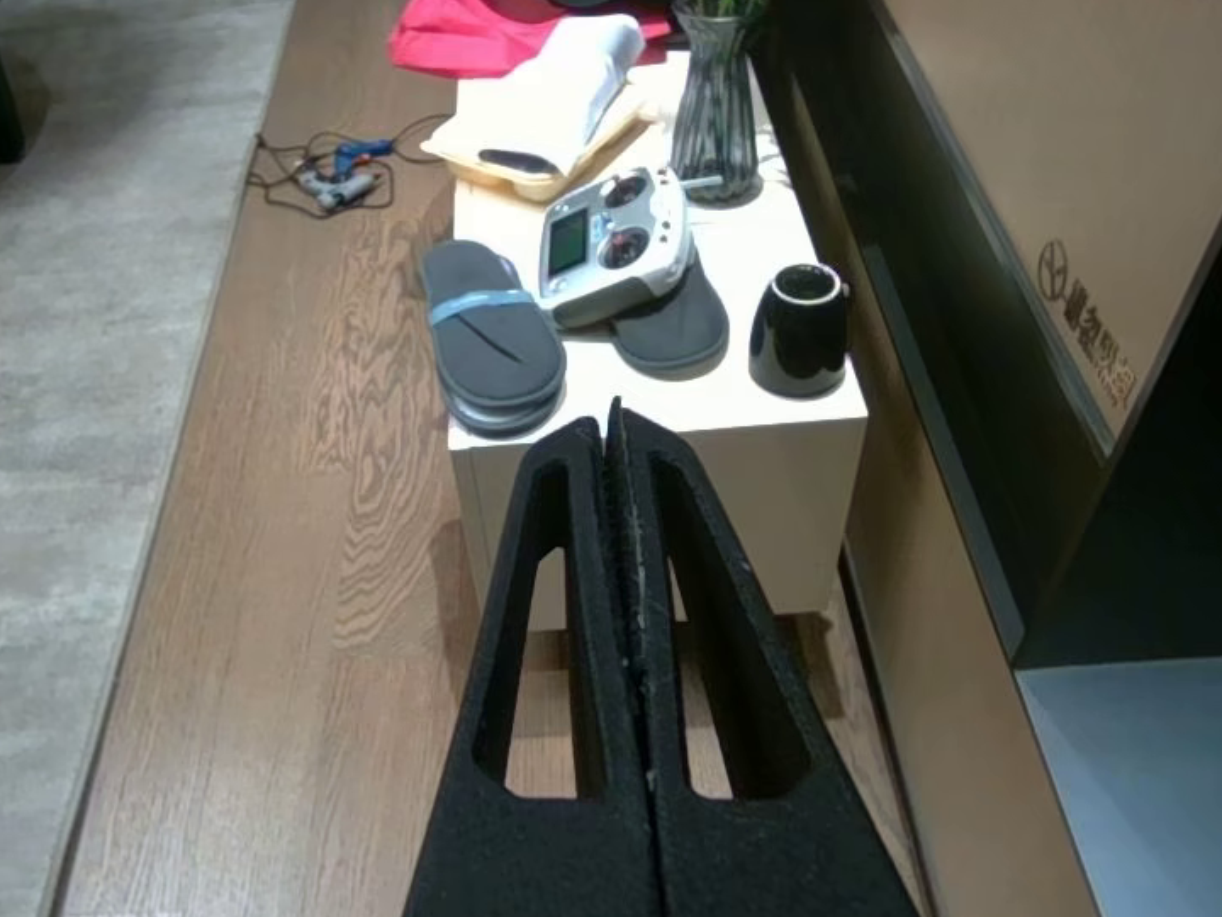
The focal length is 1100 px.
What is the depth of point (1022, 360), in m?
0.83
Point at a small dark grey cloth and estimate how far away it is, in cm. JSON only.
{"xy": [669, 333], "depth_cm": 102.7}
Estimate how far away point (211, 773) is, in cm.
123.7
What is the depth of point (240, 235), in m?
1.93
